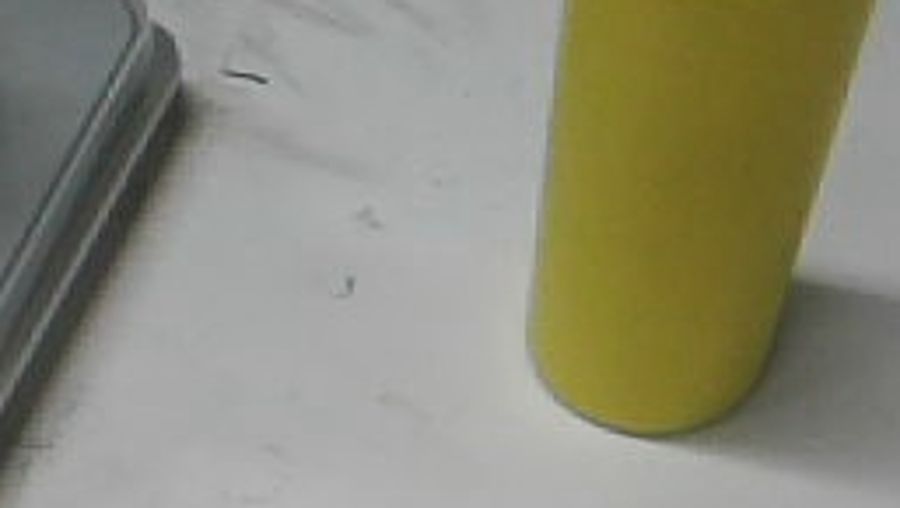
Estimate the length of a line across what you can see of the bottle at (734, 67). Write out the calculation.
Physical span ≈ 5.8 cm
Edges: (561, 38), (844, 87)
Span in pixels = sqrt((844 - 561)^2 + (87 - 38)^2) = 287 px
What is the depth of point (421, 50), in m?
0.523
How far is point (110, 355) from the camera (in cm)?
45.3
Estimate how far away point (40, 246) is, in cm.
42.9
